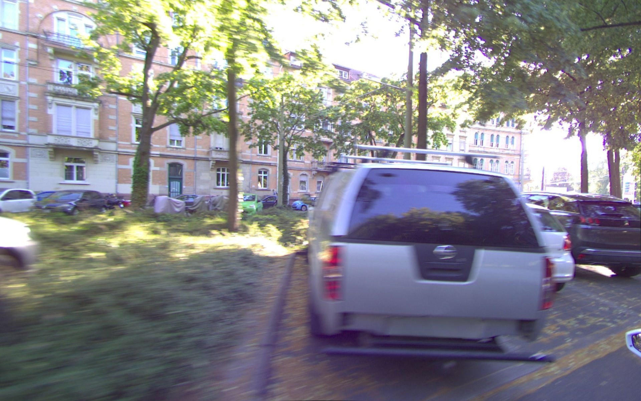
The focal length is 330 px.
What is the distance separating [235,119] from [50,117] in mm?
27120

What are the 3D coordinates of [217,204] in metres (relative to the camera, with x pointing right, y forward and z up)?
(-6.22, 19.34, -0.07)

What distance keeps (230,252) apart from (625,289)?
6.78 metres

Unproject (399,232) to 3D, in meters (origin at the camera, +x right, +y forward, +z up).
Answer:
(0.53, 2.29, -0.20)

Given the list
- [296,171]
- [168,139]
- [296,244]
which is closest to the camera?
[296,244]

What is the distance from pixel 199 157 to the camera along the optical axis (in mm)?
33064

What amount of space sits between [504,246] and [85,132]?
33.1 m

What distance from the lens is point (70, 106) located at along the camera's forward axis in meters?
26.5

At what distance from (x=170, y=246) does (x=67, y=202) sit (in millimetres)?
14181

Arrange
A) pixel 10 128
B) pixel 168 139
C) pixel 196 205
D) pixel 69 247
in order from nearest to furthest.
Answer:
pixel 69 247
pixel 196 205
pixel 10 128
pixel 168 139

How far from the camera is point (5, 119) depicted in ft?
83.3

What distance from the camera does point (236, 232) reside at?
7244mm

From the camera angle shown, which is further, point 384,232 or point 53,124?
point 53,124

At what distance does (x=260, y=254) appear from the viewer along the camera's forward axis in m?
5.96

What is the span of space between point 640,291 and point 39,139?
35.5m

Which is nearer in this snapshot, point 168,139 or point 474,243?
point 474,243

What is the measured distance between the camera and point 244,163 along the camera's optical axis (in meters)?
35.6

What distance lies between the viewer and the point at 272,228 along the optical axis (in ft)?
31.1

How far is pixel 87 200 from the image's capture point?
16.7 metres

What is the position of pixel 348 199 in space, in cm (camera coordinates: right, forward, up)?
(18, 240, 2)

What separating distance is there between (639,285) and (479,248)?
601cm

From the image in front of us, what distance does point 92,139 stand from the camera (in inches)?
1076
